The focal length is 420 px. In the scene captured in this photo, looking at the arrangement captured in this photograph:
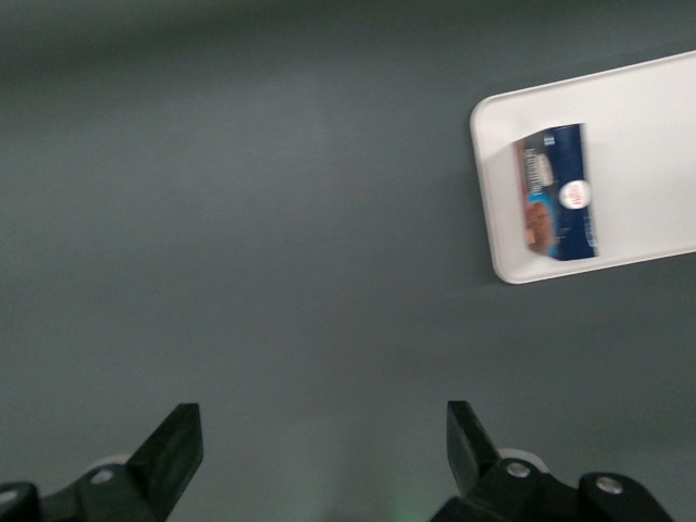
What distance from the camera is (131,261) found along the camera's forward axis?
547 millimetres

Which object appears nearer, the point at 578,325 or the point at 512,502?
the point at 512,502

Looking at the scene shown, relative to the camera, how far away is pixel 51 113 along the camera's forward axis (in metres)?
0.51

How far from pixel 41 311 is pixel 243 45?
43.5 centimetres

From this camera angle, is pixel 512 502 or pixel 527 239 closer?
pixel 512 502

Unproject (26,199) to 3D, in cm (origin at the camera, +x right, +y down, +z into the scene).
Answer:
(-40.8, -8.5, 52.7)

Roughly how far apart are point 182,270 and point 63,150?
0.20 m

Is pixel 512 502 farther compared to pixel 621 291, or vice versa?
pixel 621 291

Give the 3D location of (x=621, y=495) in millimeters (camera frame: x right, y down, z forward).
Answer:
(58, 49, 90)

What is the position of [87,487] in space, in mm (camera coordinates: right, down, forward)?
(-63, 53, 100)

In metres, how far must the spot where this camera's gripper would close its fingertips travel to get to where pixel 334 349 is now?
0.40

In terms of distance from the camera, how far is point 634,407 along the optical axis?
1.783 ft

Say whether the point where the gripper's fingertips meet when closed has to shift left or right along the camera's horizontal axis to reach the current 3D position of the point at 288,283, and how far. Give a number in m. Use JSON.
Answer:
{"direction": "left", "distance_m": 0.068}

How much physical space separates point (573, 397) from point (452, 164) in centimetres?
34.1

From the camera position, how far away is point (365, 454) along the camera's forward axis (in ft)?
1.94

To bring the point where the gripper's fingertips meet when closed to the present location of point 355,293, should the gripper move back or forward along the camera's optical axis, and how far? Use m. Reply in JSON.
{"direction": "forward", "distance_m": 0.378}

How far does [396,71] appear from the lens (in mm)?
483

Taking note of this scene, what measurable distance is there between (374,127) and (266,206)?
0.16 metres

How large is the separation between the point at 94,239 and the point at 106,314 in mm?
102

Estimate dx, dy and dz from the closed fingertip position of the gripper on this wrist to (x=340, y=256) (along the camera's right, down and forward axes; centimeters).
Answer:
(-0.1, -6.6, 36.8)

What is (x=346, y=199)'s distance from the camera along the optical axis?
1.687 ft

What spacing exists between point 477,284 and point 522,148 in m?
0.17

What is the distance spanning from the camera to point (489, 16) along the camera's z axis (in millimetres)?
468

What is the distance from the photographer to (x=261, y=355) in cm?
56.9

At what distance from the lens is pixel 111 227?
0.54m
